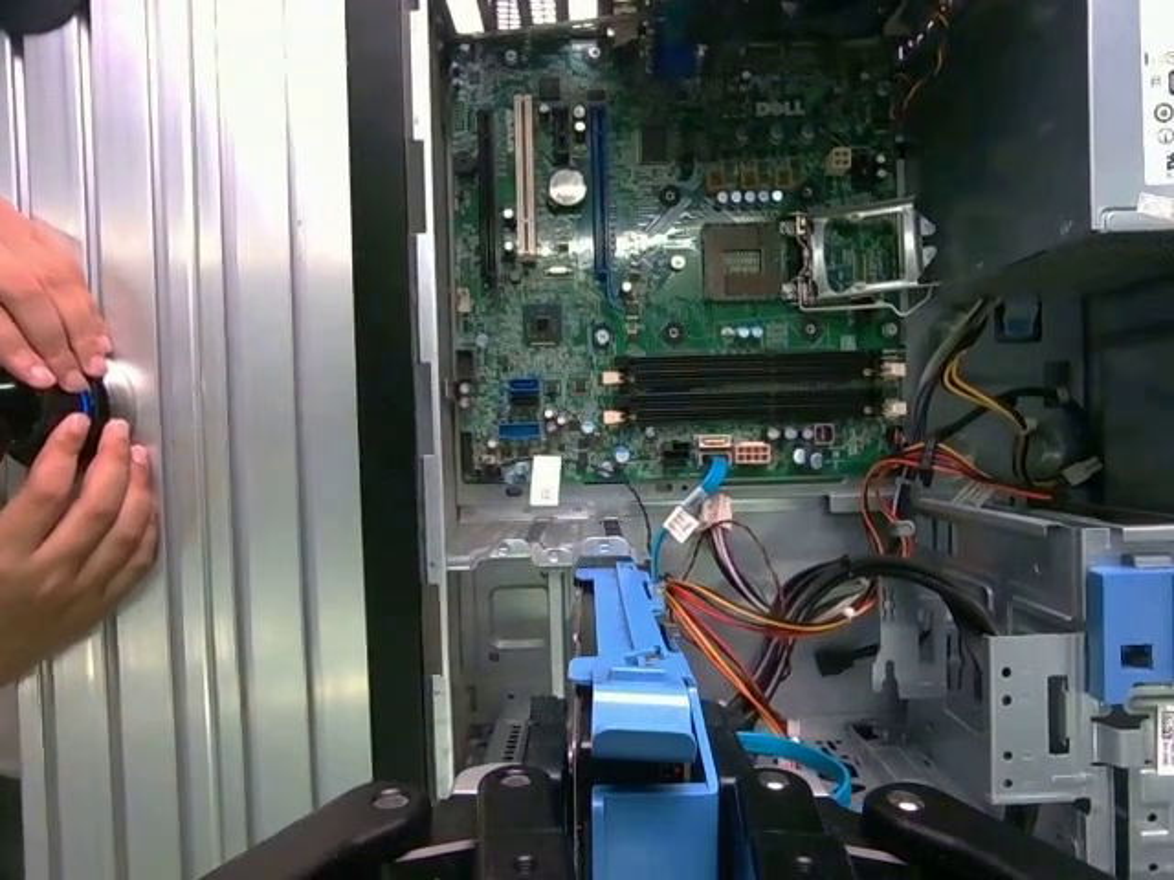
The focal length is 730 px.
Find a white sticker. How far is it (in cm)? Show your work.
Position in the image: (547, 466)
Edges: (544, 504), (547, 454)
Size in the image = √((547 - 544)² + (504 - 454)²) = 50 px
True size ≈ 2.4 cm
Distance = focal length · true size / size in the image = 730 · 2.4 / 50 = 35.0 cm
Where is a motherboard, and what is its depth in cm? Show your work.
Position in the image: (637, 340)
Edges: (674, 75), (677, 476)
Size in the image = √((677 - 674)² + (476 - 75)²) = 401 px
True size ≈ 22.1 cm
Distance = focal length · true size / size in the image = 730 · 22.1 / 401 = 40.2 cm
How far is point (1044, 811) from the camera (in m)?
0.27
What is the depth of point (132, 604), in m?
0.42
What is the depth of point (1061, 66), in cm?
26.8
